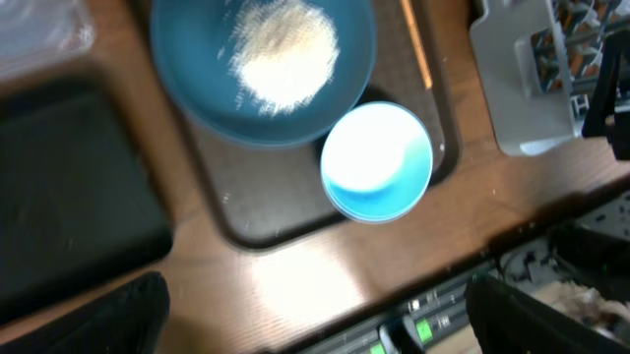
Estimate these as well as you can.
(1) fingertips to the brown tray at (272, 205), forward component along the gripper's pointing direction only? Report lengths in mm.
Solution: 238 millimetres
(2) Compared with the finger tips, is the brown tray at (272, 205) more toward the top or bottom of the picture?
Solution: top
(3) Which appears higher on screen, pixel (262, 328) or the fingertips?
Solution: the fingertips
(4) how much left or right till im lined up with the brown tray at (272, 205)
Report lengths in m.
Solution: 0.051 metres left
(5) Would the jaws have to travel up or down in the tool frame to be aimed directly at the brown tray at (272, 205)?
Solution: down
